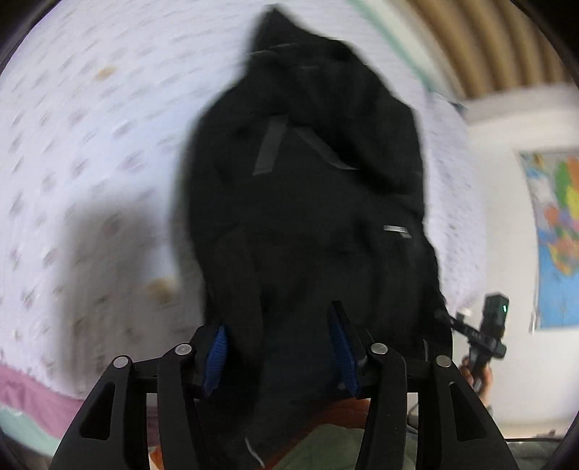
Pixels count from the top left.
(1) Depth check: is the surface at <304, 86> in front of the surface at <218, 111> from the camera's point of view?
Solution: No
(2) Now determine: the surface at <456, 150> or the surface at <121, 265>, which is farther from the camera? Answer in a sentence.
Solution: The surface at <456, 150> is further away.
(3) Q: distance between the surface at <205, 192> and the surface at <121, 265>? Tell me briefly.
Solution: Just about 8.9 centimeters.
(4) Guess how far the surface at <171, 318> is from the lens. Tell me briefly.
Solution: 14.9 centimeters, roughly.
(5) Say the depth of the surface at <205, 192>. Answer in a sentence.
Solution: It's 17.1 centimeters away.
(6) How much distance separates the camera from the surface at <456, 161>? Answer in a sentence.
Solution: That's 67.3 centimeters.
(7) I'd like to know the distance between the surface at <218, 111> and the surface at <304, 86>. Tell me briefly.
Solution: Around 10.7 centimeters.
